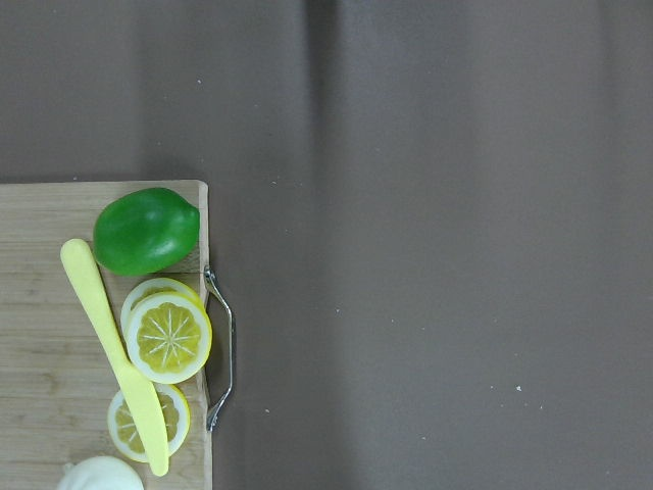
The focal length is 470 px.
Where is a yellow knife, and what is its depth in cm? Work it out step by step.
Location: (115, 352)
Opposite edges: (70, 239), (168, 463)
Span in pixels = √((168 - 70)² + (463 - 239)²) = 244 px
True span ≈ 16.7 cm
Depth = focal length · true span / span in pixels = 470 · 16.7 / 244 = 32.2 cm
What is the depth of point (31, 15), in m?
0.351
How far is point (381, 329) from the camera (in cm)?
33.1
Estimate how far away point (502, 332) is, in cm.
32.5
